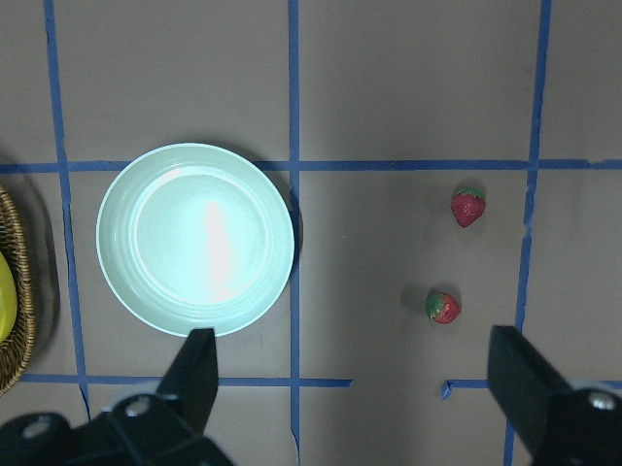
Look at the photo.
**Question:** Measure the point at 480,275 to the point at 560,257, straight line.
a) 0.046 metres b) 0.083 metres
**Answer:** b

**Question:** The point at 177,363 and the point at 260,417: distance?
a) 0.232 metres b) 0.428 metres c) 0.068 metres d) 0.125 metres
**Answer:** b

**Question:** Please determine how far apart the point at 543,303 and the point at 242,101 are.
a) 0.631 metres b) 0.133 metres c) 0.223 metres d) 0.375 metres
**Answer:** d

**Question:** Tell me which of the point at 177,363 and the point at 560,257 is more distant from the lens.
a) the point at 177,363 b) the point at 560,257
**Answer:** b

